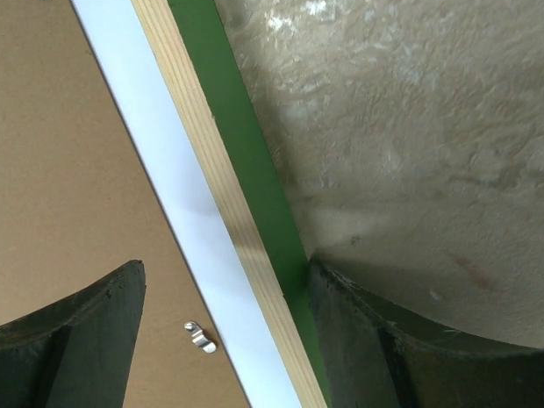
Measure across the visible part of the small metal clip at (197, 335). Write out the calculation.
Physical size ≈ 2.2 cm
Endpoints: (187, 323), (212, 352)
Apparent size = √((212 - 187)² + (352 - 323)²) = 38 px
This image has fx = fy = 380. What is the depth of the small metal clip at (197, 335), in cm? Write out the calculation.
Distance from the camera = focal length × physical size / apparent size = 380 × 2.2 / 38 = 22.0 cm
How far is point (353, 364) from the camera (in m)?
0.092
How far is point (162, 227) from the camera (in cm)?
18.9
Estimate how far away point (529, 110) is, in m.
0.085
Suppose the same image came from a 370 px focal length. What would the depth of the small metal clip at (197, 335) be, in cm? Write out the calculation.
Distance from the camera = focal length × physical size / apparent size = 370 × 2.2 / 38 = 21.4 cm
